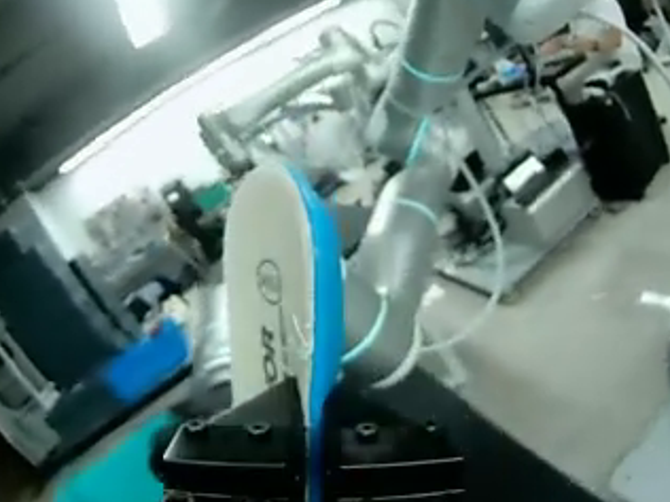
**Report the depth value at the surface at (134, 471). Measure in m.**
0.68

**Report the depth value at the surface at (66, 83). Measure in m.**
3.56

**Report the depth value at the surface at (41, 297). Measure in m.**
1.56

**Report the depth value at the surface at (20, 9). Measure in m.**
2.11

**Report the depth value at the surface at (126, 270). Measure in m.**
4.74

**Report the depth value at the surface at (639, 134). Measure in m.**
1.72

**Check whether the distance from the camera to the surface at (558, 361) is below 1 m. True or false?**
false

